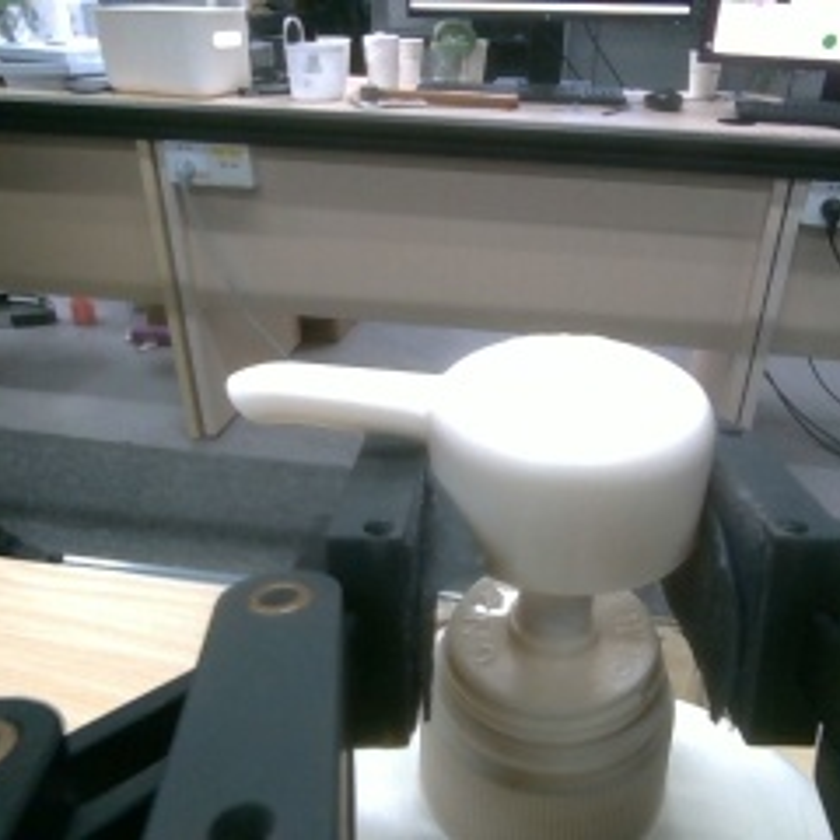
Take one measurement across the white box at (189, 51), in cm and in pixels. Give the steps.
Actual size ≈ 25.7 cm
Edge pixels: (102, 49), (245, 53)
Size in pixels = sqrt((245 - 102)^2 + (53 - 49)^2) = 143 px
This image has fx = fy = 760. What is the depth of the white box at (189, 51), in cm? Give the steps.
Distance from the camera = focal length * actual size / size in pixels = 760 * 25.7 / 143 = 136.6 cm
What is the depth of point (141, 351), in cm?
212.7
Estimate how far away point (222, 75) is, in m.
1.411
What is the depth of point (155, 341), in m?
2.176
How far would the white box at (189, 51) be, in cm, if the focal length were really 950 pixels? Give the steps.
Distance from the camera = focal length * actual size / size in pixels = 950 * 25.7 / 143 = 170.7 cm
